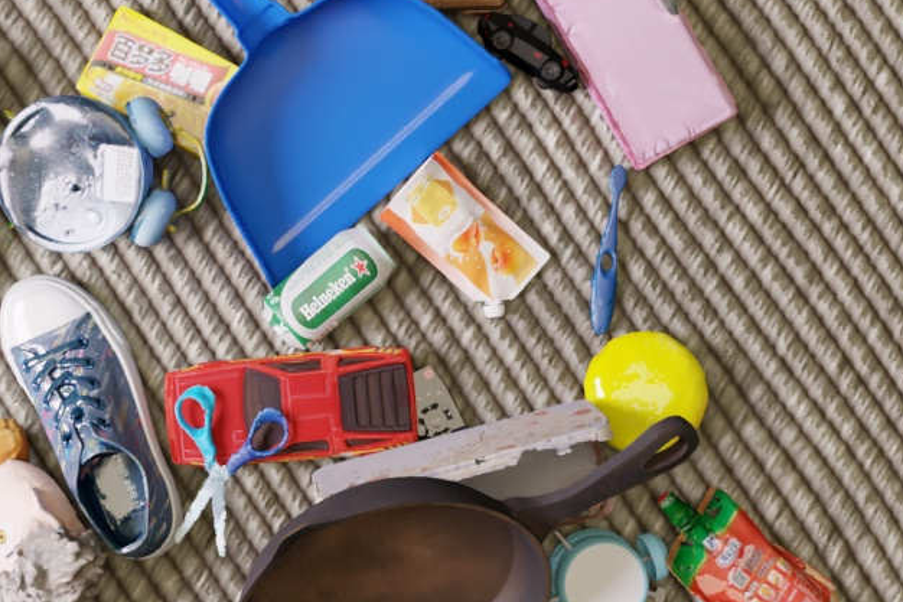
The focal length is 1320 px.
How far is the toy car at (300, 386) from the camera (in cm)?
100.1
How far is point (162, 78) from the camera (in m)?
1.02
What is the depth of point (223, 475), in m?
0.97
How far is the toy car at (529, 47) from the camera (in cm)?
101.6
